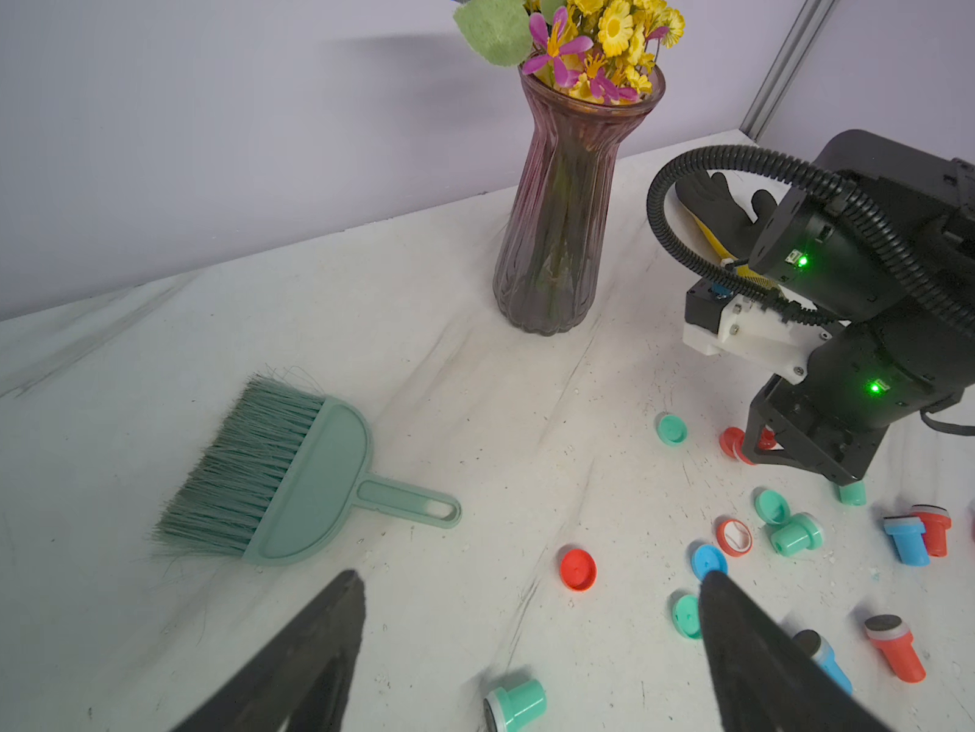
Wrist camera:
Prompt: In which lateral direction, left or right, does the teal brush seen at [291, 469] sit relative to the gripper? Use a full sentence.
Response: In the photo, the teal brush seen at [291, 469] is found to the left of the gripper.

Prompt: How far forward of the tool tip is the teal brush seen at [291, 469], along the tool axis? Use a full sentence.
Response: In the pointing direction, the distance still to close between the jaws and the teal brush seen at [291, 469] is 17.6 cm.

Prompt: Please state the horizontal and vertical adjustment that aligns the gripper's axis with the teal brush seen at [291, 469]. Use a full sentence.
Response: The alignment correction needed for the teal brush seen at [291, 469] in the tool frame is 18.3 cm left and 11.7 cm down.

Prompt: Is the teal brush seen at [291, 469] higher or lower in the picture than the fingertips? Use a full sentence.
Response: The teal brush seen at [291, 469] is higher in the picture.

